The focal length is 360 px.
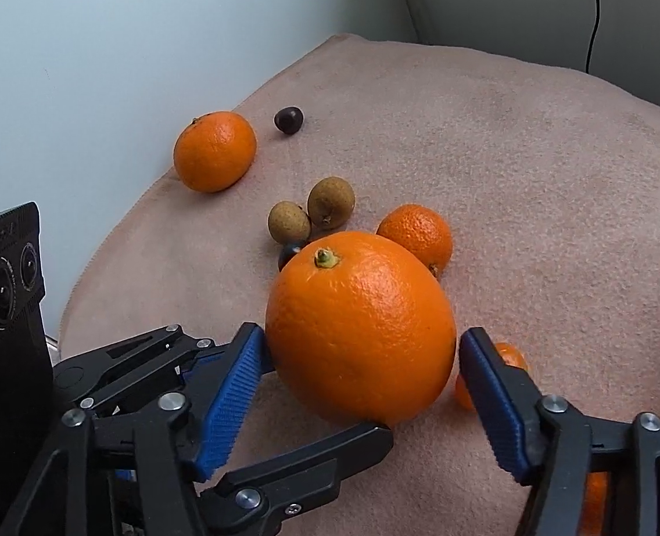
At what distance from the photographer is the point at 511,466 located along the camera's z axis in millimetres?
65

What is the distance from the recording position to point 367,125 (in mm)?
246

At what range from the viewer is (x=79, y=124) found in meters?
0.24

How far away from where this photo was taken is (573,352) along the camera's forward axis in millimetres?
119

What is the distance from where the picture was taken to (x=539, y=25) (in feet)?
0.90

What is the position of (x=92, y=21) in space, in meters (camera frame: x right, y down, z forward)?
(-0.210, -0.200, 0.199)

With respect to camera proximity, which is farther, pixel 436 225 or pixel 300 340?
pixel 436 225

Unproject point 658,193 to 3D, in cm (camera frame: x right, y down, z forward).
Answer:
(17.1, -3.5, 12.5)

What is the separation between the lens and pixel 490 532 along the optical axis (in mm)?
97

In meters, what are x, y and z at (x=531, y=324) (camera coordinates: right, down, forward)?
(0.084, 0.026, 0.133)

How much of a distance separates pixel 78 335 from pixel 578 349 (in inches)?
14.70

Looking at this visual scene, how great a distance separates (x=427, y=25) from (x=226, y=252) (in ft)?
1.38

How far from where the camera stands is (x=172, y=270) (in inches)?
9.96

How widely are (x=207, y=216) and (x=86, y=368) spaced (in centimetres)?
16.2

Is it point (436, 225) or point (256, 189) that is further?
point (256, 189)

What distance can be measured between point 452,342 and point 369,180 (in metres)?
0.13

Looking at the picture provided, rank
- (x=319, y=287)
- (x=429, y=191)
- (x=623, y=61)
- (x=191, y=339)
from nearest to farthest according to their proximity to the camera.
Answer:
(x=319, y=287), (x=191, y=339), (x=429, y=191), (x=623, y=61)

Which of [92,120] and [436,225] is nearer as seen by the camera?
[436,225]

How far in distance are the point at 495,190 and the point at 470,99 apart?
3.50 inches

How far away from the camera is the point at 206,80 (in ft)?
0.99

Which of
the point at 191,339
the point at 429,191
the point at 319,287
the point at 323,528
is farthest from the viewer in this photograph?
the point at 429,191

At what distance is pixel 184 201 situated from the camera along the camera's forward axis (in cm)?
29.6

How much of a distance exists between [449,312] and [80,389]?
0.15 meters
